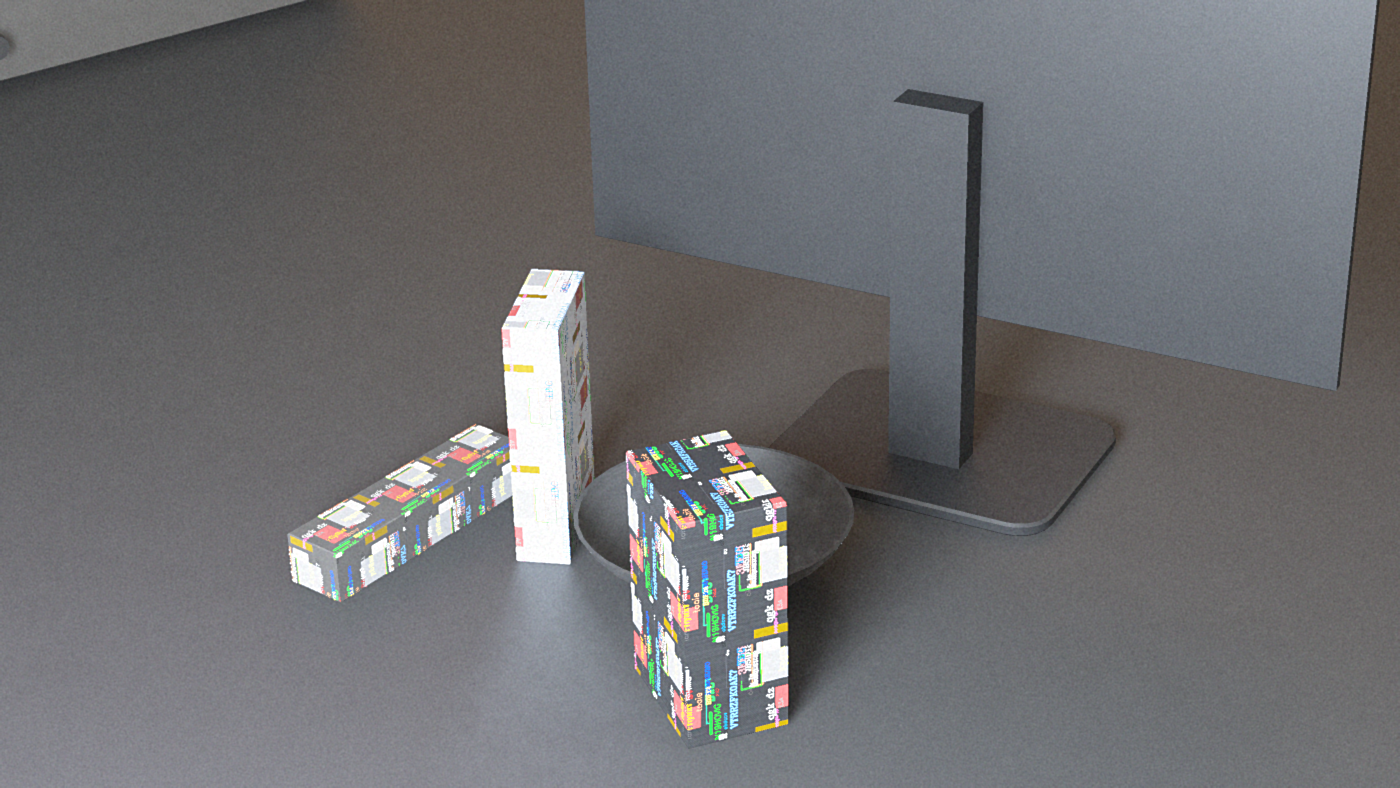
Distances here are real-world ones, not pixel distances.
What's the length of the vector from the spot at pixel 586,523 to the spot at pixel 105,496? 0.37 metres.
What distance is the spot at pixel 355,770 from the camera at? 1.58 metres.
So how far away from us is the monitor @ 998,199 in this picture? 1.79 metres.
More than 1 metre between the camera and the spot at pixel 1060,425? Yes.
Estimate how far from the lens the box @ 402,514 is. 1.77 metres.
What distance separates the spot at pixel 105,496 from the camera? 1.88 metres.
